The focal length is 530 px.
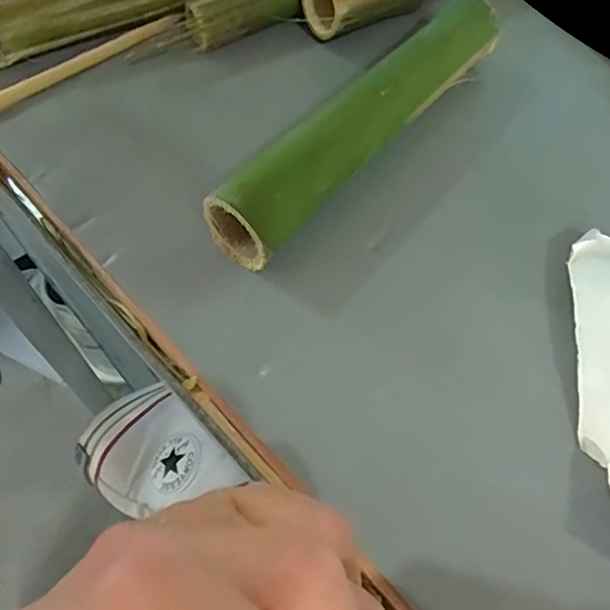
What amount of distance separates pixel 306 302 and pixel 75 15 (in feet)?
0.653

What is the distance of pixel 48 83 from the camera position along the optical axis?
262 mm

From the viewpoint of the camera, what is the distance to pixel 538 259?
0.689 feet

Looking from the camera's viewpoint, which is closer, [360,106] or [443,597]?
[443,597]

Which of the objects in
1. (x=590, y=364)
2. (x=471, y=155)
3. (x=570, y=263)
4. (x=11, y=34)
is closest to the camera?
(x=590, y=364)

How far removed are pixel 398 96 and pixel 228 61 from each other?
0.349 ft

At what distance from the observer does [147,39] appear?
0.279 meters

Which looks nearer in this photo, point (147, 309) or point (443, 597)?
point (443, 597)

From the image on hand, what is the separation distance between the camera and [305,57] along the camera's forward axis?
286 millimetres

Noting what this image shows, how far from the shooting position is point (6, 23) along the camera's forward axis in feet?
0.834

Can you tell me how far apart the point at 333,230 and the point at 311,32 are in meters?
0.148

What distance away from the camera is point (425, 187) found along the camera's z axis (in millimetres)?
220

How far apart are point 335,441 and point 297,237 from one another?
74 mm

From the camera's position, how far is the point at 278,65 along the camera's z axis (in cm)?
28.3

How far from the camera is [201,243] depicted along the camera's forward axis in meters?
0.209

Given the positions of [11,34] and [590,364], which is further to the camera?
[11,34]

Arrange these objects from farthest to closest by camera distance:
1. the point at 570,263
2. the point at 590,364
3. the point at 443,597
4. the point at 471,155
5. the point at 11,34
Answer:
the point at 11,34, the point at 471,155, the point at 570,263, the point at 590,364, the point at 443,597

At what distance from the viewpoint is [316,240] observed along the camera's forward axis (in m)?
0.202

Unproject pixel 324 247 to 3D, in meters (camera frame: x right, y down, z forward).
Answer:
(0.007, -0.022, 0.202)

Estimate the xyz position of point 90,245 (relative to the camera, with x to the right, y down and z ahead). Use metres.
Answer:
(-0.083, -0.024, 0.214)

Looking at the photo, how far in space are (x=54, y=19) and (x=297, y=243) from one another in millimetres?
184

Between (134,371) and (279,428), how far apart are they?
47.2cm

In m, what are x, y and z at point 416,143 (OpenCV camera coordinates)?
(0.049, -0.070, 0.225)
